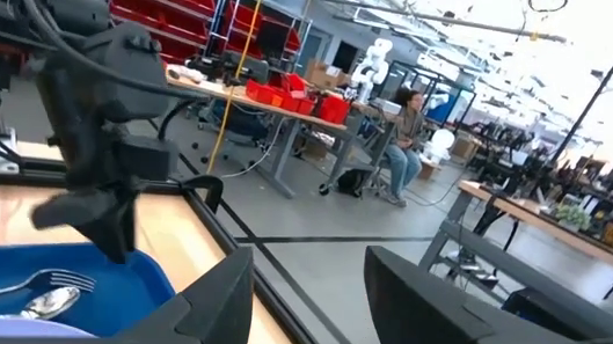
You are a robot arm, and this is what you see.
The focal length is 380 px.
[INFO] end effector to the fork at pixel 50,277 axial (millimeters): 263
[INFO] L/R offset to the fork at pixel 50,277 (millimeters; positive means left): +261
